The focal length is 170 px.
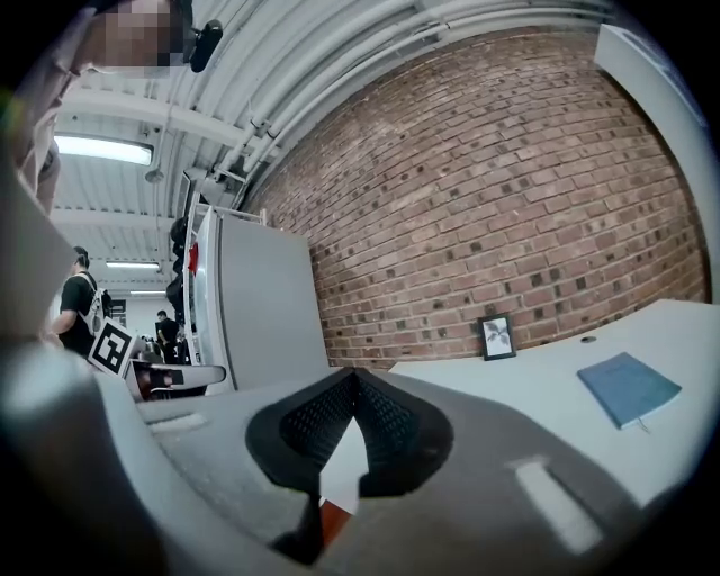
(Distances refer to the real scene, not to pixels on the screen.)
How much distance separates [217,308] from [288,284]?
347 mm

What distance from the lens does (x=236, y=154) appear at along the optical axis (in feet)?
3.587

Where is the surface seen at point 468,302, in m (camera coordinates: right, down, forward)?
(0.421, 0.060, 0.568)

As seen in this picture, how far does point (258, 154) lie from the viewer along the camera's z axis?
45.83 inches

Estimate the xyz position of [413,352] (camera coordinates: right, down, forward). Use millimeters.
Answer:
(249, 288, 688)

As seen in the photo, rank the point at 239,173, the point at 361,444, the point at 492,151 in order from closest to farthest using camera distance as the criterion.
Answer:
1. the point at 361,444
2. the point at 492,151
3. the point at 239,173

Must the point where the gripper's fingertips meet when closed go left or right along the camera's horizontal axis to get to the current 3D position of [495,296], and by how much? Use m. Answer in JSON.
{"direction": "right", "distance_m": 0.509}

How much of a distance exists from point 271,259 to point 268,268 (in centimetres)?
5.1

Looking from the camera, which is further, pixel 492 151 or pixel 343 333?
pixel 343 333

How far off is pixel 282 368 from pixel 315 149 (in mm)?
1451

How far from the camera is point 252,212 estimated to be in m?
1.686

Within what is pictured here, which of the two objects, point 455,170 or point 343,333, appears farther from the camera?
point 343,333

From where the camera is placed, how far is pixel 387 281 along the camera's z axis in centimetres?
76.2

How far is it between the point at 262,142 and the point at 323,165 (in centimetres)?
69.5

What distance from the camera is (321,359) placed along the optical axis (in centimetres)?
85.2

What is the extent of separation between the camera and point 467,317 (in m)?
0.569

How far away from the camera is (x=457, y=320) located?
1.939ft

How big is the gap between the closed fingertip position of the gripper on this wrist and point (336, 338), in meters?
0.871

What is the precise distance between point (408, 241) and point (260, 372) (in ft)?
2.675

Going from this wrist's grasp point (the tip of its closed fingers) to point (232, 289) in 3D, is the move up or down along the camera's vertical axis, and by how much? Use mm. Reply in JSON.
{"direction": "up", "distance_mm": 39}

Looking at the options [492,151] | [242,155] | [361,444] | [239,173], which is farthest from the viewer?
[239,173]

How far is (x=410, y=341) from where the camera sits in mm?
699

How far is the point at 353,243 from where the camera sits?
0.869 m

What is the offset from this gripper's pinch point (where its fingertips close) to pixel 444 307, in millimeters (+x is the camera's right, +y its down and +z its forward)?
(355, 32, 512)

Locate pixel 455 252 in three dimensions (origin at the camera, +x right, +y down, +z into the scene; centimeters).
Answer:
(38.2, -12.9, 59.5)

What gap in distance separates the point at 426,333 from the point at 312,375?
1.893 feet

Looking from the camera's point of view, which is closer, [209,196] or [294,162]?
[294,162]
